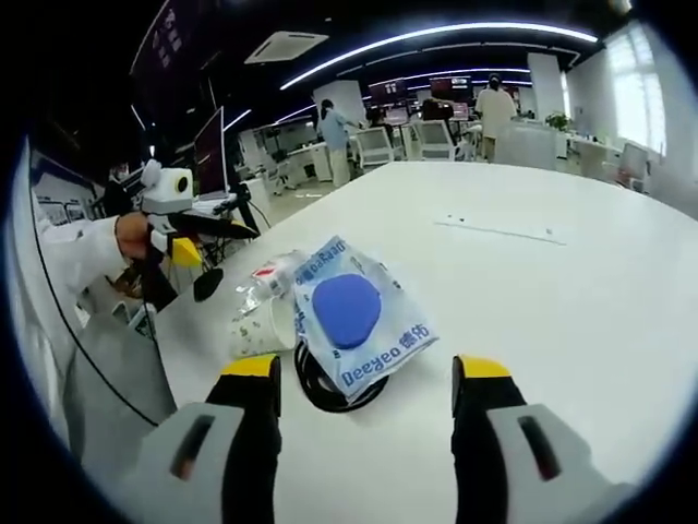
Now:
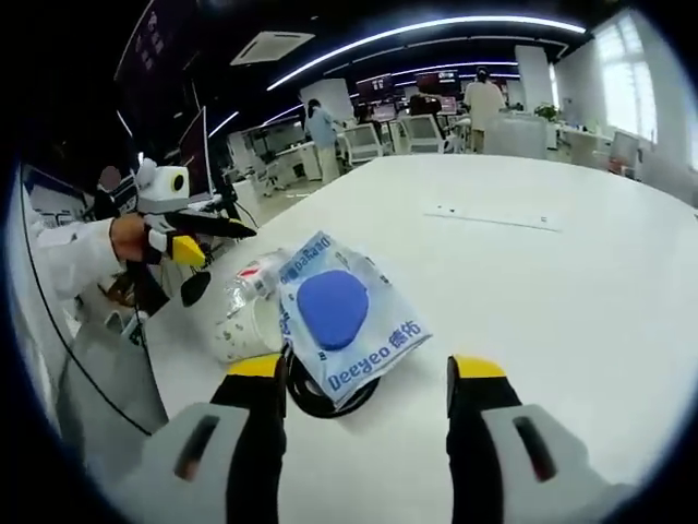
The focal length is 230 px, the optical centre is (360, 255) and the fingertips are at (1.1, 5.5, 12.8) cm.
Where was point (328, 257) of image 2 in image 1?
[343, 261]
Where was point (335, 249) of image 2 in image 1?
[350, 254]
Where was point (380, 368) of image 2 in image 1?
[391, 366]
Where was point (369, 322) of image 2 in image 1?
[381, 324]
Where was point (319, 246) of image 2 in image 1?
[334, 250]
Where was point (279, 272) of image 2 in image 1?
[295, 273]
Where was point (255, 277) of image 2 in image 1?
[271, 277]
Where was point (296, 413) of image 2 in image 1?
[308, 407]
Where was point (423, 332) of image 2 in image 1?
[431, 335]
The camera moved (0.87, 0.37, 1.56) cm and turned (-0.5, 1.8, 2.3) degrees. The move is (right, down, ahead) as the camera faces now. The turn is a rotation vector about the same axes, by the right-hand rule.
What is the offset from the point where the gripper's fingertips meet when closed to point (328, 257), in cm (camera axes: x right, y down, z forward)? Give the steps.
Match in image 1: (343, 261)
Lens distortion: small
With the camera's turn undone = (343, 261) rotated by (0.5, -1.8, -2.3) degrees = (336, 260)
Shift in x = 336 - 328 = 8 px, too small to triangulate
Depth ~ 30.1 cm
Right of the camera = (x - centre x) * depth / focal length = (328 - 360) * 30.1 / 230 = -4.2 cm
Down from the camera = (y - centre y) * depth / focal length = (257 - 255) * 30.1 / 230 = 0.3 cm
Offset = (right, down, depth) - fingertips = (-4.2, 0.3, 30.1) - (1.1, 5.5, 12.8) = (-5.3, -5.2, 17.3) cm
Would closing now pinch that exact spot? no
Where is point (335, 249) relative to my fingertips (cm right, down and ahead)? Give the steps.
Match in image 1: (350, 254)
Lens distortion: small
With the camera's turn undone = (350, 254) rotated by (0.5, -1.8, -2.3) degrees = (343, 253)
Shift in x = 343 - 335 = 8 px, too small to triangulate
Depth ~ 30.2 cm
Right of the camera = (x - centre x) * depth / focal length = (335 - 360) * 30.2 / 230 = -3.3 cm
Down from the camera = (y - centre y) * depth / focal length = (249 - 255) * 30.2 / 230 = -0.8 cm
Offset = (right, down, depth) - fingertips = (-3.3, -0.8, 30.2) - (1.1, 5.5, 12.8) = (-4.4, -6.3, 17.4) cm
Would closing now pinch that exact spot? no
